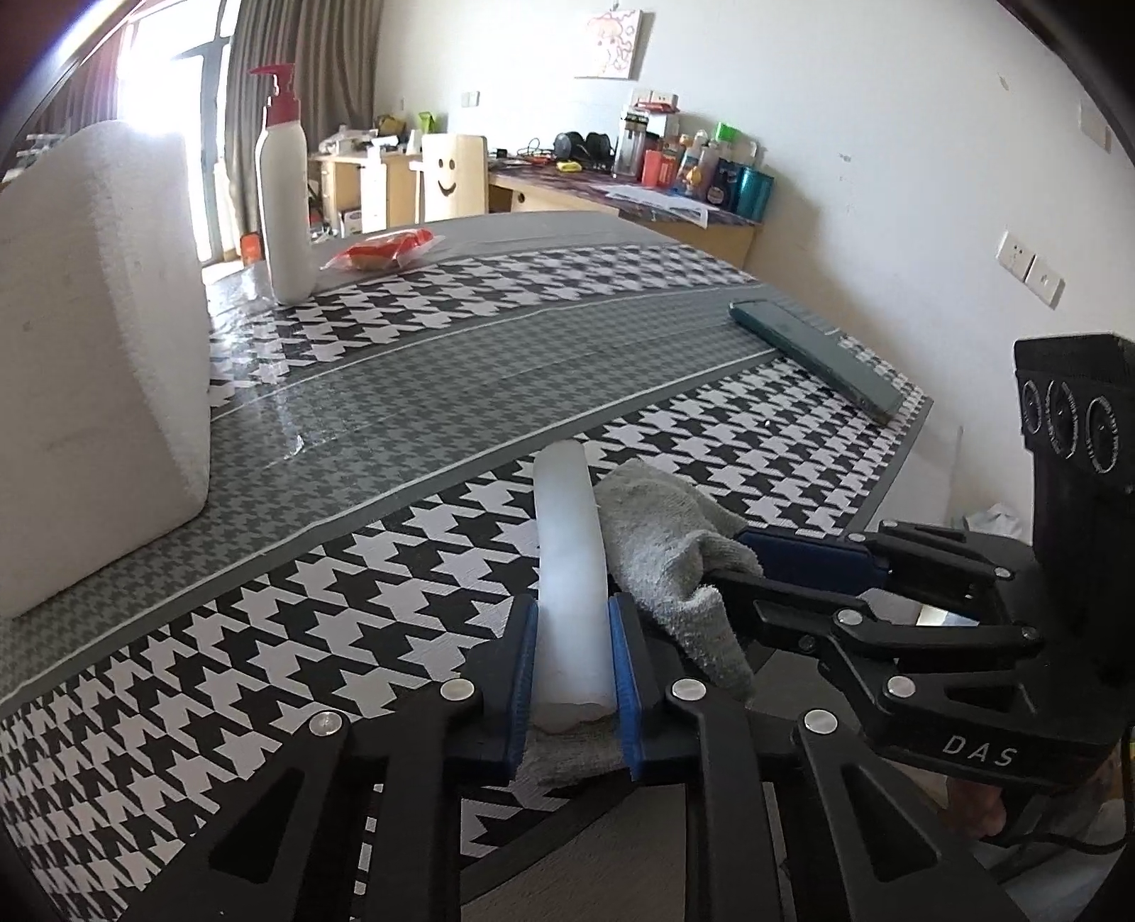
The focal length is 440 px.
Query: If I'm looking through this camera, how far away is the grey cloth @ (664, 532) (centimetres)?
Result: 12.9cm
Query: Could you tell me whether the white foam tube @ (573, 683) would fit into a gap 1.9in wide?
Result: Yes
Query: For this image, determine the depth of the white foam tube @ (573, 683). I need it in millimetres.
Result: 98mm
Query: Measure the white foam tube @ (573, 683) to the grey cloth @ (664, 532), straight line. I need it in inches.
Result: 2.1in
